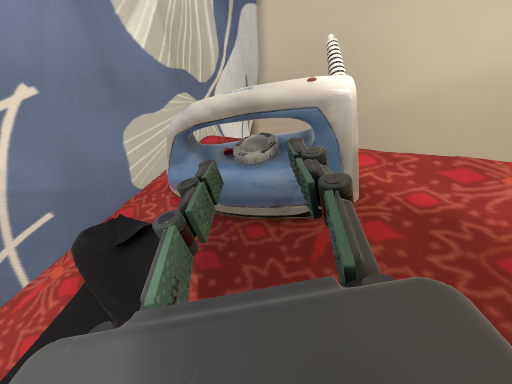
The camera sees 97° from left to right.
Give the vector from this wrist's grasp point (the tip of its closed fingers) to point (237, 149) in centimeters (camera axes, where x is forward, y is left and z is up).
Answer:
(7.9, 1.8, 3.3)

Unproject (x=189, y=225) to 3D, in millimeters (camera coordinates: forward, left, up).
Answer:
(134, 39, -20)

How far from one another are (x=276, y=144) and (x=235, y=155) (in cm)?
4.5

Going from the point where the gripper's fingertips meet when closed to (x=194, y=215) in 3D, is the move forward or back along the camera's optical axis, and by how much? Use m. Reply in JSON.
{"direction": "back", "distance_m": 0.044}

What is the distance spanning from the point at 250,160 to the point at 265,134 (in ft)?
0.146

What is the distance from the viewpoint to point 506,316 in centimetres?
13.9

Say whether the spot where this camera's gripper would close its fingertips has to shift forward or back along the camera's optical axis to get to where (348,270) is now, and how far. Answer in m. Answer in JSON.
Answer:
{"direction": "back", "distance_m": 0.101}

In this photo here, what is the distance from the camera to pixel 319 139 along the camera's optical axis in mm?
205

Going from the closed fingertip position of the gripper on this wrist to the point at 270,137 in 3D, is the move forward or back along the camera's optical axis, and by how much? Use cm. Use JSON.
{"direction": "forward", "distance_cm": 8.0}

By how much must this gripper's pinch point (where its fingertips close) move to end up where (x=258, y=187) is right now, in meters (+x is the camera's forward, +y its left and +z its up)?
(0.055, -0.005, -0.009)

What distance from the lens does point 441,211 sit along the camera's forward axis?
200mm

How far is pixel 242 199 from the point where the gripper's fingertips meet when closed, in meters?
0.070

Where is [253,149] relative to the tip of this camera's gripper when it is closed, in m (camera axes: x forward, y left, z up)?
(0.067, 0.000, 0.030)

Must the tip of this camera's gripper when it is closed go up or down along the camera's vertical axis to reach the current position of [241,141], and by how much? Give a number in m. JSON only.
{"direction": "up", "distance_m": 0.044}

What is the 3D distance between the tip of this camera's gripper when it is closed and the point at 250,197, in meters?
0.064

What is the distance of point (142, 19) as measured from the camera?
361mm

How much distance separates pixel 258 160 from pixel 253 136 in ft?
0.114

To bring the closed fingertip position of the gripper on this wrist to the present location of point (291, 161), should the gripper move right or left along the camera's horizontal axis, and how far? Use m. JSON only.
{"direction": "right", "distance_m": 0.028}

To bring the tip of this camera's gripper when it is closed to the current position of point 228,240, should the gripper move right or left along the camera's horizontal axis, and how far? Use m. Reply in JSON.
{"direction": "left", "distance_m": 0.027}

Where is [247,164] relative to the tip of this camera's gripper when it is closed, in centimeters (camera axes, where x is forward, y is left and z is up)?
(6.9, 0.7, 1.5)
